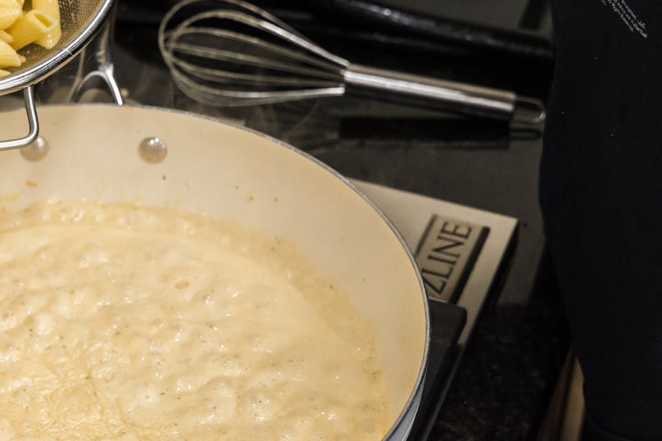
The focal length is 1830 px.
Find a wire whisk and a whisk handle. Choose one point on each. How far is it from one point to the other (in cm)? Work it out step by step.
Wire whisk: at (300, 66), depth ≈ 111.4 cm
Whisk handle: at (442, 93), depth ≈ 106.2 cm
Difference in the image plane ≈ 7.9 cm
Depth difference = 111.4 - 106.2 = 5.2 cm
Straight-line distance = √(difference in the image plane² + depth difference²) = √(7.9² + 5.2²) = 9.5 cm
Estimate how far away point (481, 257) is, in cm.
94.6
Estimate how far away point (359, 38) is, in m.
1.111
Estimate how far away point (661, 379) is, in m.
0.809
